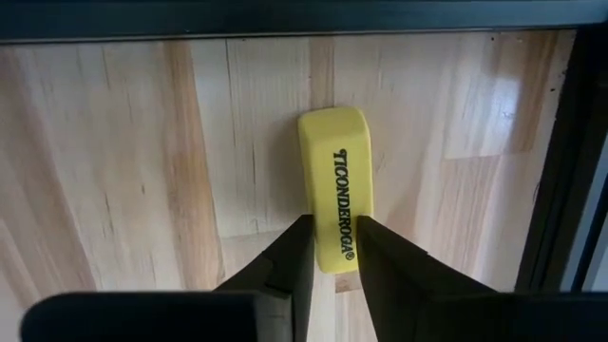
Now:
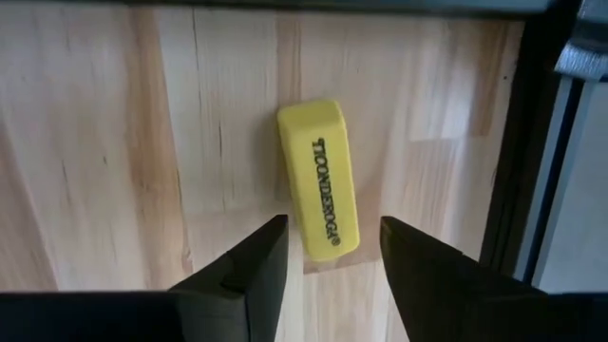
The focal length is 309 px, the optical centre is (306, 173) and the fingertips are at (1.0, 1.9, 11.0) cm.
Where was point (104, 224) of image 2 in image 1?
[144, 252]
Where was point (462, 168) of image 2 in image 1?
[501, 186]
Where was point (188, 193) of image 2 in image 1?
[222, 219]
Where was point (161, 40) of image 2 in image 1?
[195, 69]
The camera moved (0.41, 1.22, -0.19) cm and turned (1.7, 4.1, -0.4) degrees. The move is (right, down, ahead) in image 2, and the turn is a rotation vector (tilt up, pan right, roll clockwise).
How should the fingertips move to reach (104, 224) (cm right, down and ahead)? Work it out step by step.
In image 1: (144, 252)
Lens distortion: small
With the camera's turn undone = (144, 252) rotated by (-1.7, -4.1, 0.4) degrees = (113, 264)
Shift in y = 264 - 224 = 40 px
Pixels from centre = 264 - 173 = 91 px
Depth = (focal length * move down - pixels from centre * move ahead) / shift = (309 * 1.22 - 91 * (-0.19)) / 40 = (376.98 - (-17.29)) / 40 = 394.27 / 40 = 9.9 cm
Right of the camera = (x - centre x) * depth / focal length = (104 - 306) * 9.9 / 309 = -6.5 cm
Down from the camera = (y - centre y) * depth / focal length = (224 - 173) * 9.9 / 309 = 1.6 cm
From the fingertips = (right, down, depth) - fingertips = (-6.5, 1.6, 9.9) - (1.0, 1.9, 11.0) = (-7.5, -0.3, -1.1) cm
Would closing now pinch that exact spot? no
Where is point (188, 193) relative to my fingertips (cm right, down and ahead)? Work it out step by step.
In image 1: (222, 219)
Lens distortion: small
With the camera's turn undone = (222, 219) rotated by (-1.7, -4.1, 0.4) degrees = (197, 229)
Shift in y = 229 - 193 = 36 px
Pixels from centre = 229 - 173 = 56 px
Depth = (focal length * move down - pixels from centre * move ahead) / shift = (309 * 1.22 - 56 * (-0.19)) / 36 = (376.98 - (-10.64)) / 36 = 387.62 / 36 = 10.8 cm
Right of the camera = (x - centre x) * depth / focal length = (188 - 306) * 10.8 / 309 = -4.1 cm
Down from the camera = (y - centre y) * depth / focal length = (193 - 173) * 10.8 / 309 = 0.7 cm
From the fingertips = (right, down, depth) - fingertips = (-4.1, 0.7, 10.8) - (1.0, 1.9, 11.0) = (-5.1, -1.2, -0.2) cm
Would closing now pinch that exact spot? no
